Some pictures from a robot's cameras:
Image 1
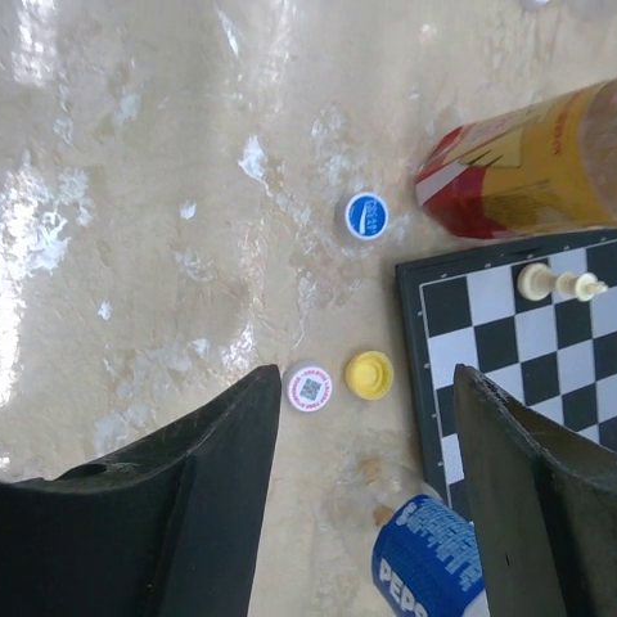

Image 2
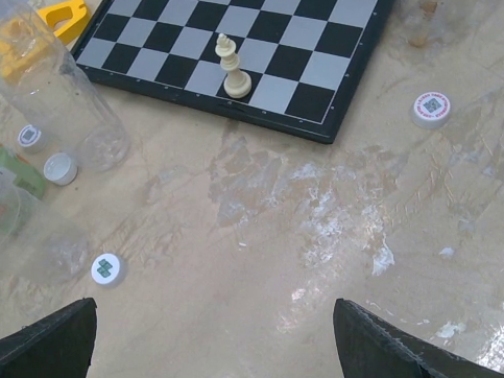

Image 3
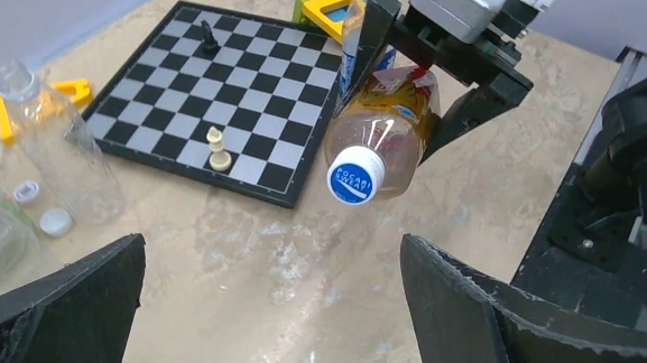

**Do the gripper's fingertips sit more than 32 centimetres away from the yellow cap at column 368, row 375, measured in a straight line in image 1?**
No

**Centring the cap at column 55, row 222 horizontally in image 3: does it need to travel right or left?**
Right

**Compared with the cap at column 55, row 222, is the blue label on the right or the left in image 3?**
Right

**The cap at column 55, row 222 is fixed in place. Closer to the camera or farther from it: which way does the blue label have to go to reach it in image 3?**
Farther

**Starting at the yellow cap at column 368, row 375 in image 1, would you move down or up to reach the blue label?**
Up

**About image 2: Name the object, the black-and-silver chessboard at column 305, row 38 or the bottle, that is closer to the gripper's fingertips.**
The bottle

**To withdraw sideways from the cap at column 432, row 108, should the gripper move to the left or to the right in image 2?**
Left

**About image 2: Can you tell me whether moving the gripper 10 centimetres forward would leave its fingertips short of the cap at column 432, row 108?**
Yes

